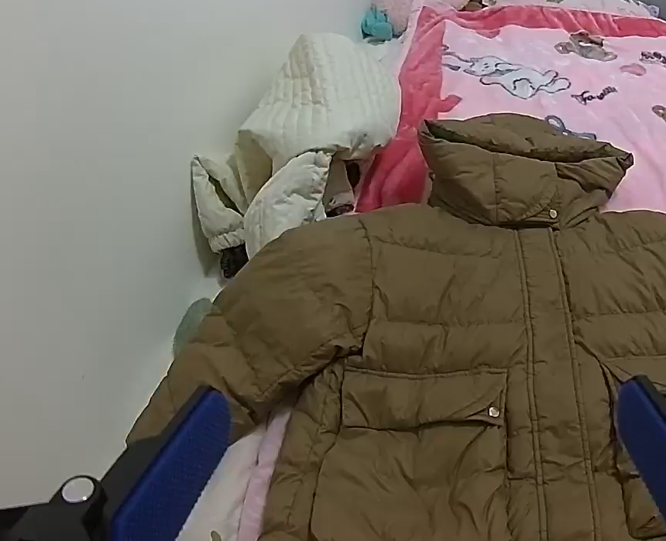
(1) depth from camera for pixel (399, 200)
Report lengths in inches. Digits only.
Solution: 31.9
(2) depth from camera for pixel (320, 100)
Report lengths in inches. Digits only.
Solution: 29.2
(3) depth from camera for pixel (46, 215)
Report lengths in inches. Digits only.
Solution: 20.2
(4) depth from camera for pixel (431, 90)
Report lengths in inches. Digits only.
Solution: 42.3
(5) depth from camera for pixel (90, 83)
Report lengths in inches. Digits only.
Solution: 21.7
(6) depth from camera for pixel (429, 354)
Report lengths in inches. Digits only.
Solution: 21.0
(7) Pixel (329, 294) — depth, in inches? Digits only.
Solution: 21.9
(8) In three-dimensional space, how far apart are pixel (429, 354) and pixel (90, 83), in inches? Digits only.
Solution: 22.1
